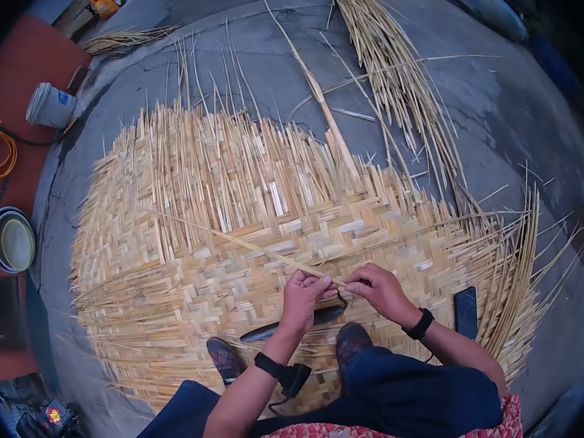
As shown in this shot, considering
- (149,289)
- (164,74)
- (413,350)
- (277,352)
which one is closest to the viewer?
(277,352)

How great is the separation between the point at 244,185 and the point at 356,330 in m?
0.469

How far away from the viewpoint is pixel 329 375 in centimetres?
49.0

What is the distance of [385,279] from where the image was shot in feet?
1.190

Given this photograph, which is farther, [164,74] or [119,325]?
[164,74]

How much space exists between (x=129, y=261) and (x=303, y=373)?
2.216 feet

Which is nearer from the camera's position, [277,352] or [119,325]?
[277,352]

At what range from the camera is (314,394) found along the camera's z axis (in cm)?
48.7

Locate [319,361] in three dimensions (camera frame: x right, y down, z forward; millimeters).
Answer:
(73, 372, 499)

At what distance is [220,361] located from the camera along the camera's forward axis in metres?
0.479

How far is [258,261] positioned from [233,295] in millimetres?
114

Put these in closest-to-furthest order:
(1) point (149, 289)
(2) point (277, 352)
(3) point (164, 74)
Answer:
(2) point (277, 352)
(1) point (149, 289)
(3) point (164, 74)

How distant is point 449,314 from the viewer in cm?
45.9

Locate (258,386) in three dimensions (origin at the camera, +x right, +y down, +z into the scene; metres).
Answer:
(-0.054, 0.279, 0.295)

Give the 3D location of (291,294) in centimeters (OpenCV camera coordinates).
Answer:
(0.0, 13.7, 39.5)

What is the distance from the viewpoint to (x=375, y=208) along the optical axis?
52.0 centimetres

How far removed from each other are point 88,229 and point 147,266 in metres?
0.468

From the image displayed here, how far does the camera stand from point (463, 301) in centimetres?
45.0

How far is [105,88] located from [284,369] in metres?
1.839

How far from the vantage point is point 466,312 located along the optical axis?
440mm

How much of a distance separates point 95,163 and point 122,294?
0.624 meters

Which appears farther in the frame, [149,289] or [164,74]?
[164,74]

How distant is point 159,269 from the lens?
0.591 m
